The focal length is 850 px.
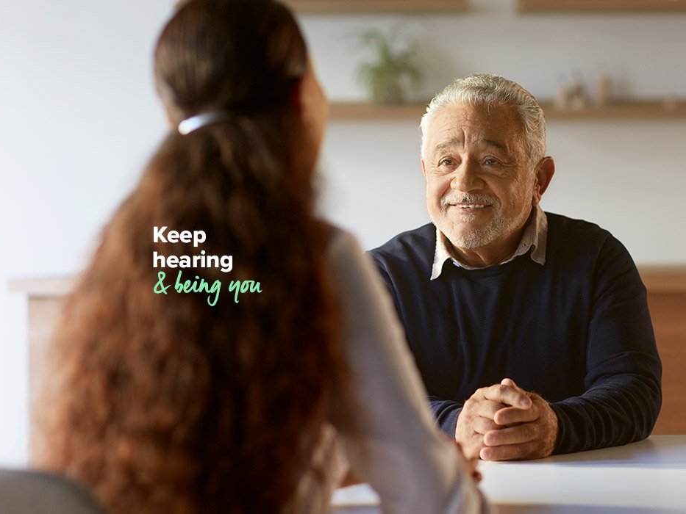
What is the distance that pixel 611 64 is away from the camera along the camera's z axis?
392 cm

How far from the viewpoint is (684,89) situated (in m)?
3.91

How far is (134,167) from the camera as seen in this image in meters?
0.87

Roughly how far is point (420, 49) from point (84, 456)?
337 centimetres

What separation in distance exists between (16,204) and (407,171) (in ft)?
6.14

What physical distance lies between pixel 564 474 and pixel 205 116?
0.78m

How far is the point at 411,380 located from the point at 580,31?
11.2 feet

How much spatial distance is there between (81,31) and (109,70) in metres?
0.23

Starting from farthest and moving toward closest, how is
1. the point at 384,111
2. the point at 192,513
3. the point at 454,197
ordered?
the point at 384,111 > the point at 454,197 > the point at 192,513

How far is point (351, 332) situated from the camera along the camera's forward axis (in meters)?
0.83

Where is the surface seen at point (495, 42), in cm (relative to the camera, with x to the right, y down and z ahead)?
(70, -99, 391)

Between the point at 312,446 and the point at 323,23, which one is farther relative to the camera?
the point at 323,23

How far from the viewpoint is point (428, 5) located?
12.5 ft

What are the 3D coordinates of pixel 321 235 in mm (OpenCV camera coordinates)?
(-21, -21, 833)

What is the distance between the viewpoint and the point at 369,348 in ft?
2.74

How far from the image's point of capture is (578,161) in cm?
394

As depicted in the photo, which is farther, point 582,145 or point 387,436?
point 582,145

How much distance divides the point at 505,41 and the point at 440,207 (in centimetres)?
218

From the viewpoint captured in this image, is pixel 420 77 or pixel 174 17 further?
pixel 420 77

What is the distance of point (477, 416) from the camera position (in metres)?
1.39

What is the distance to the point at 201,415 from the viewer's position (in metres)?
0.78

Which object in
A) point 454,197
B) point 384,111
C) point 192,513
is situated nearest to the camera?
point 192,513

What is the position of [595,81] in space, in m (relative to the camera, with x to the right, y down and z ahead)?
(1.15, -0.79, 3.87)
